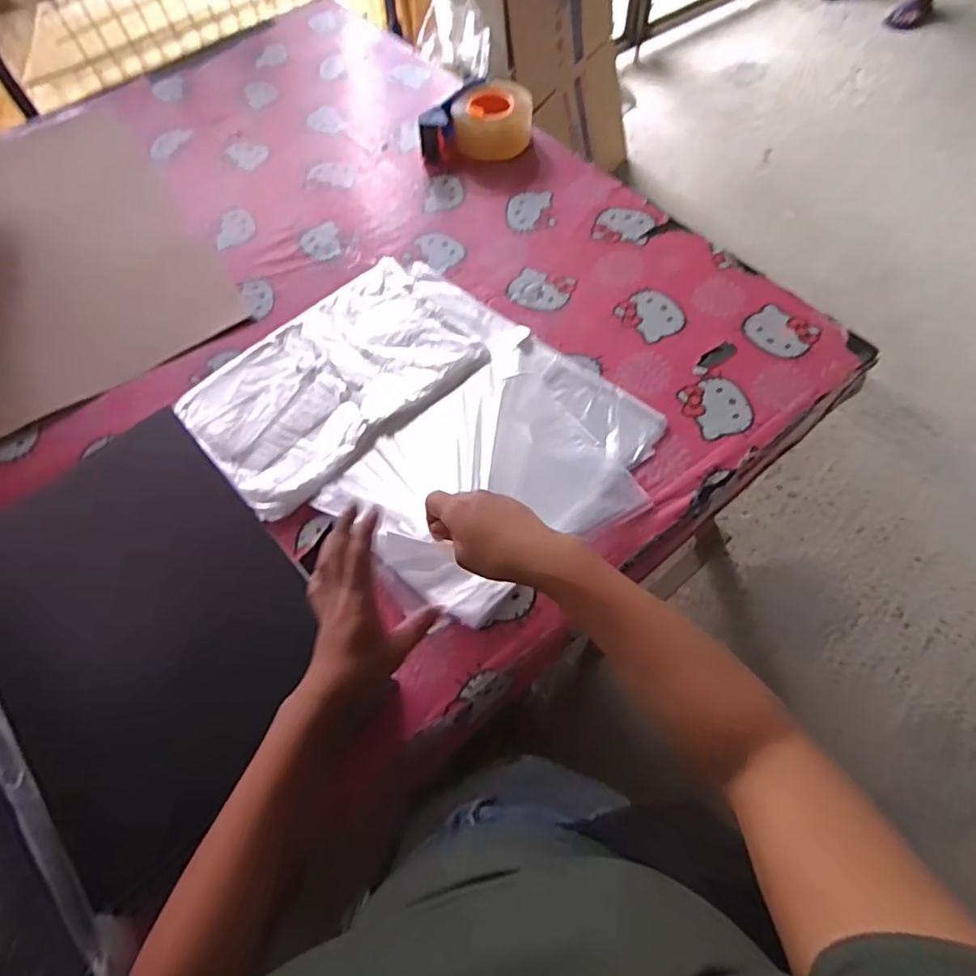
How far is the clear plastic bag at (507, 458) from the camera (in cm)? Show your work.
Opposite edges: (385, 566), (580, 419)
Actual size ≈ 24.8 cm
Size in pixels = √((580 − 385)² + (566 − 419)²) = 244 px
Focal length ≈ 600 px
Depth = focal length × actual size / size in pixels = 600 × 24.8 / 244 = 61.0 cm
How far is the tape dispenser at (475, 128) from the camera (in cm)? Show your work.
Opposite edges: (417, 122), (533, 123)
Actual size ≈ 17.2 cm
Size in pixels = √((533 − 417)² + (123 − 122)²) = 116 px
Depth = focal length × actual size / size in pixels = 600 × 17.2 / 116 = 89.0 cm
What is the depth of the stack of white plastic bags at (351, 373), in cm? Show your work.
Opposite edges: (220, 471), (431, 306)
Actual size ≈ 31.4 cm
Size in pixels = √((431 − 220)² + (471 − 306)²) = 268 px
Depth = focal length × actual size / size in pixels = 600 × 31.4 / 268 = 70.3 cm
